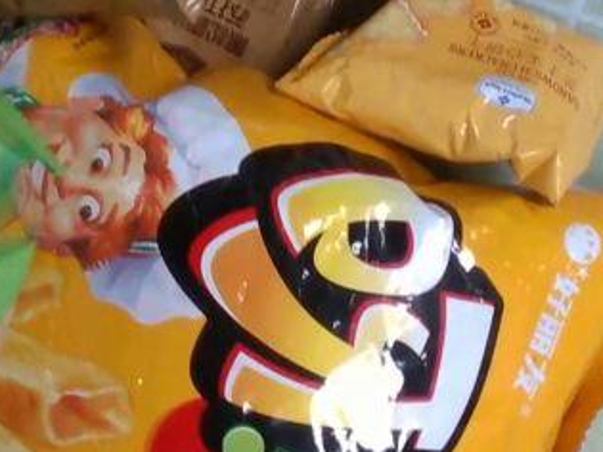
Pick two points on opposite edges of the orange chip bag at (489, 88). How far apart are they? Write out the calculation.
Real size ≈ 6.9 cm
Edges: (359, 30), (599, 137)
Size in pixels = √((599 − 359)² + (137 − 30)²) = 263 px
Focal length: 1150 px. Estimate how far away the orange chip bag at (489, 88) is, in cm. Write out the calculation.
Depth = focal length × real size / size in pixels = 1150 × 6.9 / 263 = 30.2 cm
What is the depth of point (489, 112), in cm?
28.9
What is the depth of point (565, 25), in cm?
34.0
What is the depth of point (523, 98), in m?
0.29
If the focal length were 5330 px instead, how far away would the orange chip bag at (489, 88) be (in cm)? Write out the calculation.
Depth = focal length × real size / size in pixels = 5330 × 6.9 / 263 = 139.8 cm
